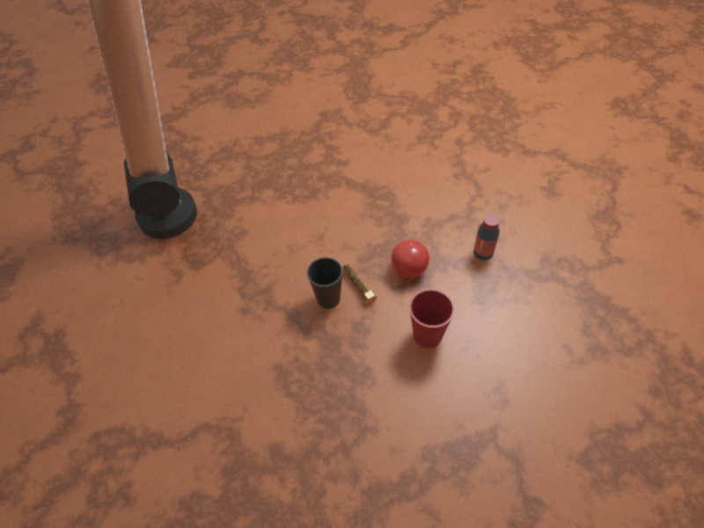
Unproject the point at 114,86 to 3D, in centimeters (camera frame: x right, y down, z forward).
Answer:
(-40.3, -30.1, 92.7)

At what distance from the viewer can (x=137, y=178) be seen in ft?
3.550

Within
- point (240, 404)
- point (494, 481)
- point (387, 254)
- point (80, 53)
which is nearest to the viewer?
point (494, 481)

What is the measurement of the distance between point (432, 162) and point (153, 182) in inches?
24.83

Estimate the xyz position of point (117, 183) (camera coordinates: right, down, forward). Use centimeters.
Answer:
(-56.1, -19.3, 130.4)

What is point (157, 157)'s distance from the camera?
3.478 ft

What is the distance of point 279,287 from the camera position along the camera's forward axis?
1110 millimetres

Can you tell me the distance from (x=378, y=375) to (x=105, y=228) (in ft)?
2.312

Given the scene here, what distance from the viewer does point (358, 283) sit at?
108.3 cm

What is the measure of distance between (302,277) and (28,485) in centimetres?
59.1

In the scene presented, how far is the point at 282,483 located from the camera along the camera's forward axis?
0.886m

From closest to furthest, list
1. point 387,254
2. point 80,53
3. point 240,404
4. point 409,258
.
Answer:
point 240,404
point 409,258
point 387,254
point 80,53

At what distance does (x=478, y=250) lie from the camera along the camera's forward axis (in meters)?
1.112

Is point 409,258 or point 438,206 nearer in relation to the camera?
point 409,258

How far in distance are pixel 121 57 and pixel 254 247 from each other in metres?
0.447

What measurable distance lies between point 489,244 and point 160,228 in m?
0.690

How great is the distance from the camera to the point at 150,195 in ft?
3.608

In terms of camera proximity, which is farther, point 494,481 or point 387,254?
point 387,254

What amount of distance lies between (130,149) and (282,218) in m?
0.344

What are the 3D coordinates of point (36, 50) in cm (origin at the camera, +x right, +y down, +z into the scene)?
(-95.5, -64.6, 165.1)

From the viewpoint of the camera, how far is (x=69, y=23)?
5.689 ft

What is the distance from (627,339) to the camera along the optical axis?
1.009 meters

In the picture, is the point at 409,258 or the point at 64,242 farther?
the point at 64,242
